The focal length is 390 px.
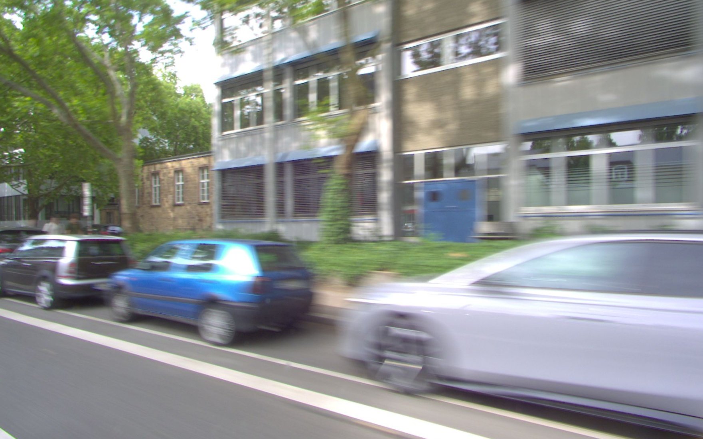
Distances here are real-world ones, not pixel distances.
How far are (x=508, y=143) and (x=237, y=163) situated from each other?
36.3 ft

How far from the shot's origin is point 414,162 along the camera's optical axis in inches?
628

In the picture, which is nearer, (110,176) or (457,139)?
(457,139)

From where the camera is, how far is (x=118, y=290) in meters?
6.53

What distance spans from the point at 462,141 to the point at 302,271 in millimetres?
9004

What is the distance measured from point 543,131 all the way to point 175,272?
9.92 m

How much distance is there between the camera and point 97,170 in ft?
95.3

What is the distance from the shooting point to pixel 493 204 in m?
26.9

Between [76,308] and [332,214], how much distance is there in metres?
6.02

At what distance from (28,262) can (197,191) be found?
2856 centimetres

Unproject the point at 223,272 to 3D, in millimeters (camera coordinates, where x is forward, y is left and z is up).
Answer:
(5303, 1744, -691)

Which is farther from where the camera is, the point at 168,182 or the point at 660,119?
the point at 168,182

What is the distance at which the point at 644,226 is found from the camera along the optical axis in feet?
33.1

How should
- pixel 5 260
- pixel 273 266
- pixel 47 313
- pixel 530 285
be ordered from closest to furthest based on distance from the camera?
pixel 530 285 → pixel 273 266 → pixel 47 313 → pixel 5 260

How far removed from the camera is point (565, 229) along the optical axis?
433 inches

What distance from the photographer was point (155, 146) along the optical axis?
51.3m

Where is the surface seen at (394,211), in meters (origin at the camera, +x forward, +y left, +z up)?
(14.02, -1.53, 0.26)

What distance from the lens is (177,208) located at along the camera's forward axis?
121 ft

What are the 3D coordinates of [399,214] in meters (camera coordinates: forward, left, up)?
(14.24, -1.74, 0.17)

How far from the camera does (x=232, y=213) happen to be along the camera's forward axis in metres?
17.6

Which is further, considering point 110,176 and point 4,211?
point 4,211

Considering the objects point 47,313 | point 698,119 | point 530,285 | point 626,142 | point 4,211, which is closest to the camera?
point 530,285

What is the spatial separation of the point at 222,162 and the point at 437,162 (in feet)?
31.6
